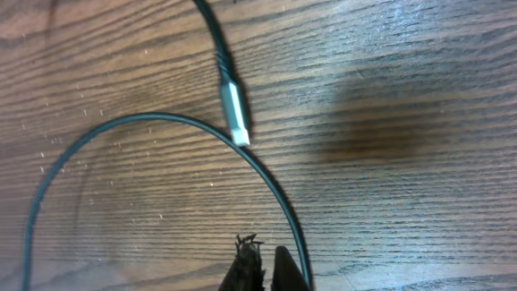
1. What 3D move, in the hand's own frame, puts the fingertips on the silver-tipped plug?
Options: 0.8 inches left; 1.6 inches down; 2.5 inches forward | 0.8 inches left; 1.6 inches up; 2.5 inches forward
0.8 inches left; 1.6 inches up; 2.5 inches forward
